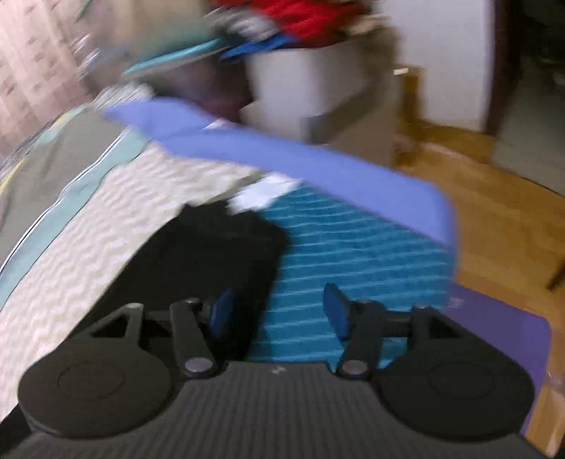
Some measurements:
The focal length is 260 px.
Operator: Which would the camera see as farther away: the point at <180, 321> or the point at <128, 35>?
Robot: the point at <128, 35>
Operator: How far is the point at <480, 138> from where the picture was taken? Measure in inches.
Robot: 37.1 inches
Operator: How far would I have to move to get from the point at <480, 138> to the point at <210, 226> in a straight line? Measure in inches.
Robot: 52.3 inches
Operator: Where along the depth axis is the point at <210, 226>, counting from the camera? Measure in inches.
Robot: 9.1 inches
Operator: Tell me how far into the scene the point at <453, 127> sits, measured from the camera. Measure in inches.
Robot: 40.7 inches
